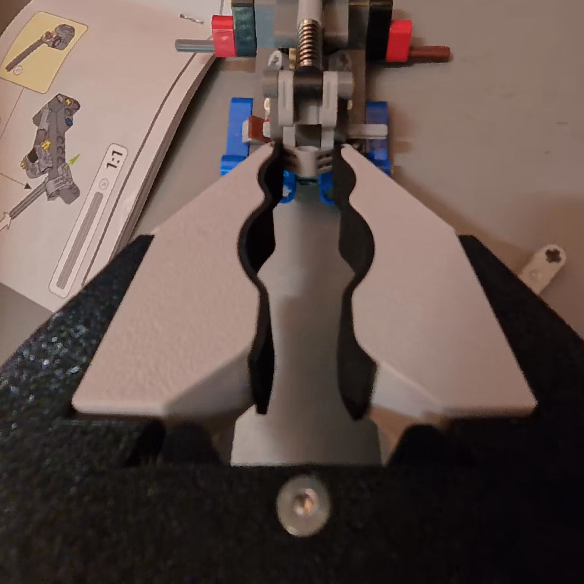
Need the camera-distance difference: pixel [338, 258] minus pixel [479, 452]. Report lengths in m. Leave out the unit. 0.10
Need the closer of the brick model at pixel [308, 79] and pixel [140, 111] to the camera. brick model at pixel [308, 79]
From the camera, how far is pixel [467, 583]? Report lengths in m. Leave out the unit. 0.05
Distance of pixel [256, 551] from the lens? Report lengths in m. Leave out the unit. 0.05
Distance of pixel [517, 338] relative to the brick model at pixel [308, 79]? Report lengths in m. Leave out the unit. 0.08
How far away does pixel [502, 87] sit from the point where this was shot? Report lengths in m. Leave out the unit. 0.15
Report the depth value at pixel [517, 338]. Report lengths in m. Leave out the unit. 0.08
